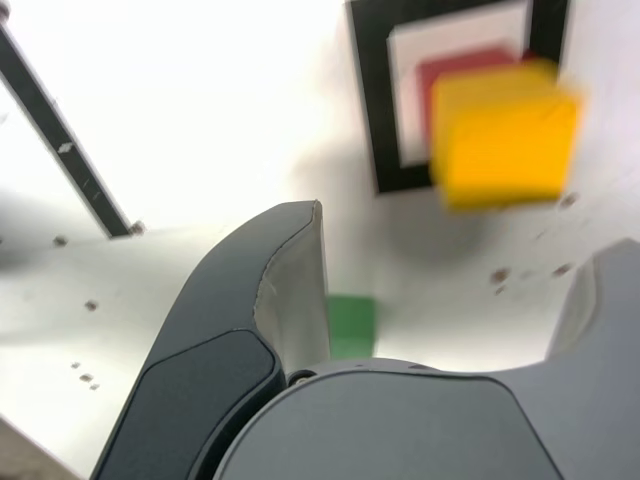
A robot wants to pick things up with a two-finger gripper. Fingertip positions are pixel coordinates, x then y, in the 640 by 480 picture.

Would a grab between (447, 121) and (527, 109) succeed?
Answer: No

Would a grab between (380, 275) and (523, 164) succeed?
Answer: No

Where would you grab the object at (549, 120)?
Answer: [[380, 162], [605, 101]]

